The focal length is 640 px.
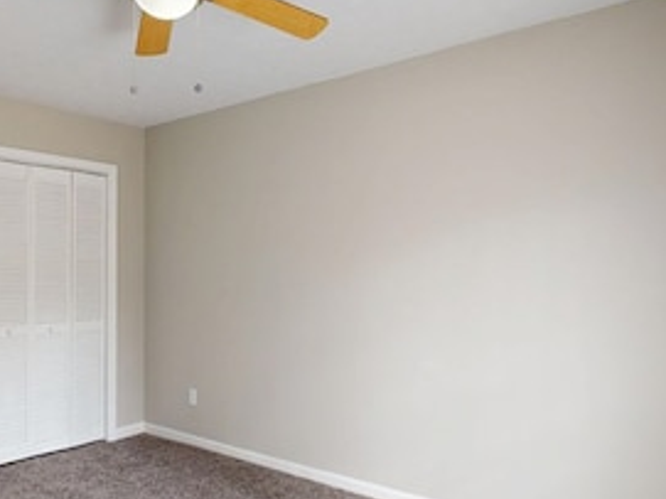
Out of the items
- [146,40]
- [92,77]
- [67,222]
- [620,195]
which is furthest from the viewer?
[67,222]

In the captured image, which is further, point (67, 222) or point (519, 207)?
point (67, 222)

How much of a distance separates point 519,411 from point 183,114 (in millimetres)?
2909

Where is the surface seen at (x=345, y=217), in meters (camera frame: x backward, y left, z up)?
(-3.78, -0.04, 0.18)

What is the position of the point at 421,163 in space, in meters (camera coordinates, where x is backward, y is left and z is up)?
(-3.51, -0.43, 0.45)

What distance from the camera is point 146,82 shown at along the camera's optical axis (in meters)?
3.70

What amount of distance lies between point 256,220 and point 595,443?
229 cm

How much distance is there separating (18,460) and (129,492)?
3.35ft

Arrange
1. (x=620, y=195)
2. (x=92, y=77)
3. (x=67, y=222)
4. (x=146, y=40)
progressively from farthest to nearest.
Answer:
1. (x=67, y=222)
2. (x=92, y=77)
3. (x=620, y=195)
4. (x=146, y=40)

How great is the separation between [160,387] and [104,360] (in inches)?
18.6

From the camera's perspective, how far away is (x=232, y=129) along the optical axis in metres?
4.29

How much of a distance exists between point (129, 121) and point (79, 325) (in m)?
1.55

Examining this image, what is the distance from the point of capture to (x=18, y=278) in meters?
4.00

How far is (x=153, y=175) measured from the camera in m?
4.76

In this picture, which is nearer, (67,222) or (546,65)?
(546,65)

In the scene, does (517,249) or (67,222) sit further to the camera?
(67,222)

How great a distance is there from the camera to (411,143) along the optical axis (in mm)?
3540

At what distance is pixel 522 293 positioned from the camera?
3.17 meters

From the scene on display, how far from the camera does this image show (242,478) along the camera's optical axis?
12.5 feet

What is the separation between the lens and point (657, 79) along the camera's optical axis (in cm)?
290

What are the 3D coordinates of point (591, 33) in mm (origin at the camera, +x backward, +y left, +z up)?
(-3047, -1093, 943)

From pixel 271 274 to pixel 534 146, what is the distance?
5.70ft

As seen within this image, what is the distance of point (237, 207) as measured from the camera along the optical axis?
4261 millimetres
